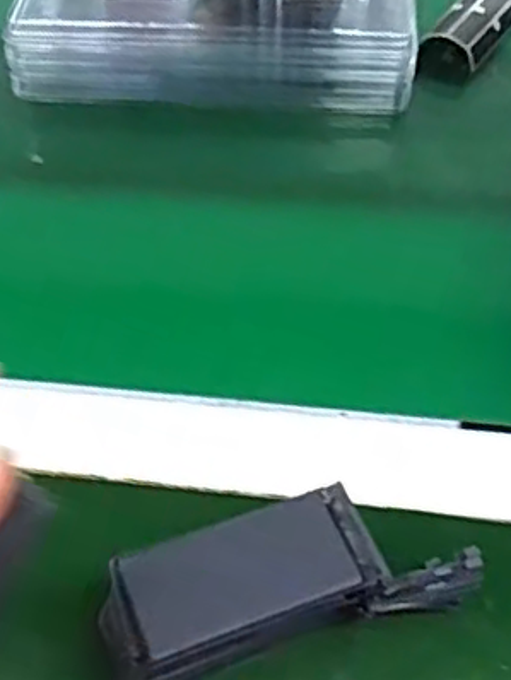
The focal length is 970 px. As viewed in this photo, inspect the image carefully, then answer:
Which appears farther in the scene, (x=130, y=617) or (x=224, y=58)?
(x=224, y=58)

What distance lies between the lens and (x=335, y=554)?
32.9 centimetres

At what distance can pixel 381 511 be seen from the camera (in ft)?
1.254

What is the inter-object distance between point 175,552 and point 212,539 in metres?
0.013

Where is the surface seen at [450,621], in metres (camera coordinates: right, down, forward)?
(0.068, 0.098, 0.357)

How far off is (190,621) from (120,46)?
0.357 meters

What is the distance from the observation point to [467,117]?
0.551 metres

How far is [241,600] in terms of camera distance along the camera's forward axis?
321 mm

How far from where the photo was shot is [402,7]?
0.549 metres

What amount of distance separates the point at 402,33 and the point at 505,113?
7.4 centimetres

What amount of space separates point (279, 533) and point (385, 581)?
3.7cm

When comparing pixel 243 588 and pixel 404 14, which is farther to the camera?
pixel 404 14

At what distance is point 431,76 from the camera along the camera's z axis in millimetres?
585

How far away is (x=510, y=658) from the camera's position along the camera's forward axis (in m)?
0.348

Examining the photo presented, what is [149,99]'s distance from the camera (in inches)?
22.39

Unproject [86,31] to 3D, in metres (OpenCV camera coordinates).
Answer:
(-0.098, -0.180, 0.545)

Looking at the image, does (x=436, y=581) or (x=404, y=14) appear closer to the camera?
(x=436, y=581)

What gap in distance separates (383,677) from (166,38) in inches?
14.67

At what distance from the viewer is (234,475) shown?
39.5 centimetres

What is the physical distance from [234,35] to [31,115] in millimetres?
130

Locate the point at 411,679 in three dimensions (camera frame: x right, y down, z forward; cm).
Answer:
(5.2, 11.5, 34.5)
